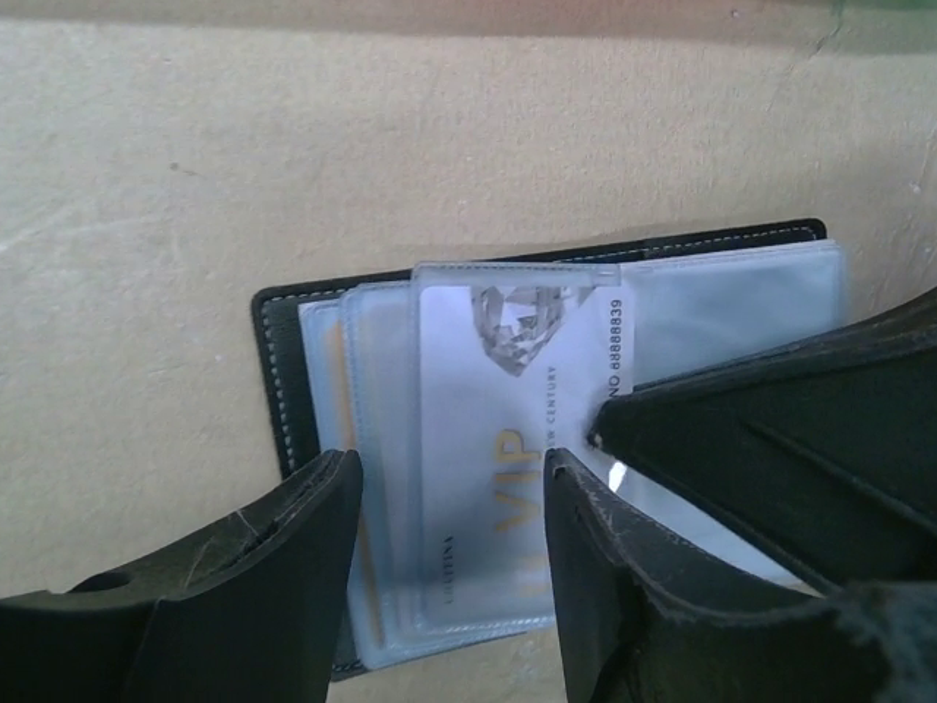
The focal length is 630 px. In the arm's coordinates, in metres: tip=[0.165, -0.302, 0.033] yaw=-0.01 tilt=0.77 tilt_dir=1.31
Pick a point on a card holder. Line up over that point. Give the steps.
Card holder: pixel (277, 303)
Going straight down, the gripper lands at: (442, 454)
Gap right in the picture ≈ -0.039 m
Gap up in the picture ≈ 0.037 m
Picture right, in the arm's axes = (cos(yaw), sin(yaw)) = (cos(-0.01), sin(-0.01)) = (1.000, -0.010)
Picture up, in the arm's axes = (-sin(yaw), cos(yaw)) = (0.010, 1.000)
Move = gap right * picture right + gap up * picture up = -0.039 * (1.000, -0.010) + 0.037 * (0.010, 1.000) = (-0.039, 0.037) m
Goal = tip + move = (0.165, -0.302) + (-0.039, 0.037) = (0.126, -0.265) m
Length of the move = sqrt((-0.039)^2 + 0.037^2) = 0.054 m
Lined up before the move (within 0.02 m)? 0.054 >= 0.02, so no
